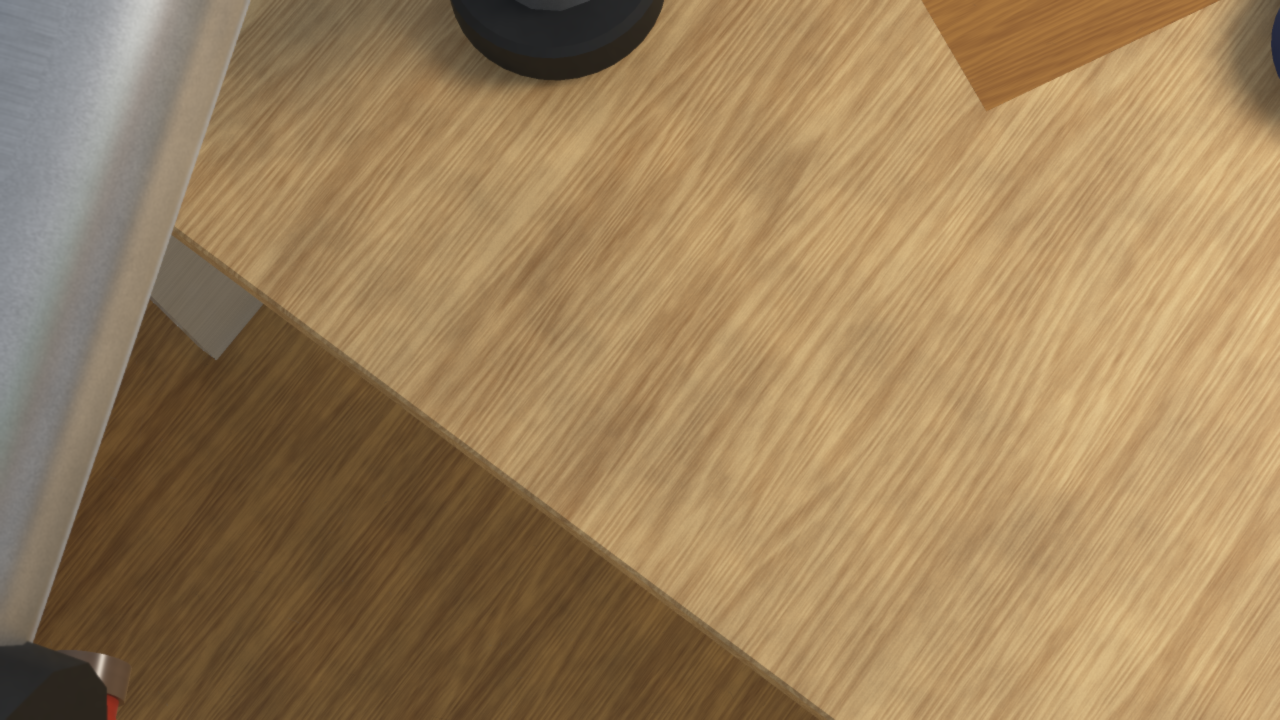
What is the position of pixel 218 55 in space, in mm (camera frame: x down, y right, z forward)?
(-73, -102, 437)

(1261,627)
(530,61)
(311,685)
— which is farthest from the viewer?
(311,685)

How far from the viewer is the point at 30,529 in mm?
413

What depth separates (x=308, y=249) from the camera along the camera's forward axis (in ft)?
3.004

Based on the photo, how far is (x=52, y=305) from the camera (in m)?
0.408

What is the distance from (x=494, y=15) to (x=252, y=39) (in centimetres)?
13.6

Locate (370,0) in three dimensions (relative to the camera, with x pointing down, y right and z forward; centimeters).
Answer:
(-18.9, -14.1, 95.0)

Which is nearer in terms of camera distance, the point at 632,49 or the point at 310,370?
the point at 632,49

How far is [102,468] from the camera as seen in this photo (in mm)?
1530

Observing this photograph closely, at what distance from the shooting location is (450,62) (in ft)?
3.082

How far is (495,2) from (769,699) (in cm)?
73.4

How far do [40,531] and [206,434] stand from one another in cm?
114.0

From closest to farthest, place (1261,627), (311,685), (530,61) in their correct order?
(1261,627) → (530,61) → (311,685)

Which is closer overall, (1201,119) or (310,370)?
(1201,119)

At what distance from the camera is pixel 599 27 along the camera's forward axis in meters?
0.903

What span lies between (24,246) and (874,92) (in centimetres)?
59.2

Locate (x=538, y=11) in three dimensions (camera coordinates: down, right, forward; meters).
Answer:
(-0.174, -0.051, 0.907)

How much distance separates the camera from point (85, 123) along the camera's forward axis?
1.343 feet

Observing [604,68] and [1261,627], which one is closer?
[1261,627]

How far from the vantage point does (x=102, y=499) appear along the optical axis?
4.995 ft

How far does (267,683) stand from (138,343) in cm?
31.6

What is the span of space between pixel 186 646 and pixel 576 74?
2.491 ft

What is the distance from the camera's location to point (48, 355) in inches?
16.11
